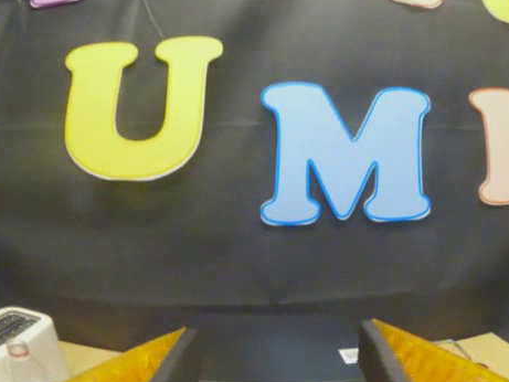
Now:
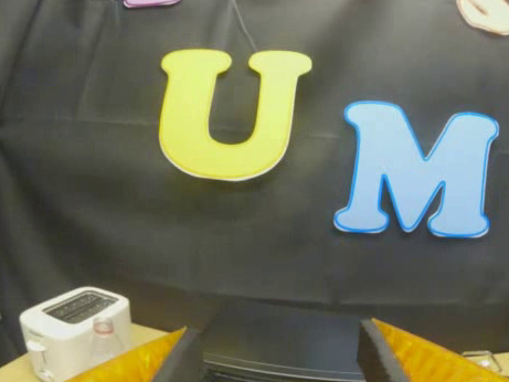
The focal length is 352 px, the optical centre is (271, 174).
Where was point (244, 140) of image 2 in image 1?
[154, 135]
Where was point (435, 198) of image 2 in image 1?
[369, 180]
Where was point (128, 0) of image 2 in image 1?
[35, 0]
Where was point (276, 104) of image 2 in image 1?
[186, 93]
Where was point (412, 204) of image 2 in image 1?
[344, 189]
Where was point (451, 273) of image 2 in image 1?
[396, 259]
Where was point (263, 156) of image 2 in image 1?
[175, 150]
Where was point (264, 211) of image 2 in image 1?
[185, 210]
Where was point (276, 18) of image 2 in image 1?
[185, 4]
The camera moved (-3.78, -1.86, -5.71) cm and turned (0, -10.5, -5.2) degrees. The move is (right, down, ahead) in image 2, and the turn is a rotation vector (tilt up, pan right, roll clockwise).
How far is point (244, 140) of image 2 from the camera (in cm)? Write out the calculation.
Match in image 1: (154, 135)
Lens distortion: too large to triangulate
Depth ≈ 77.1 cm
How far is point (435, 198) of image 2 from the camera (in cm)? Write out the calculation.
Match in image 1: (369, 180)
Lens distortion: too large to triangulate
Depth ≈ 71.1 cm
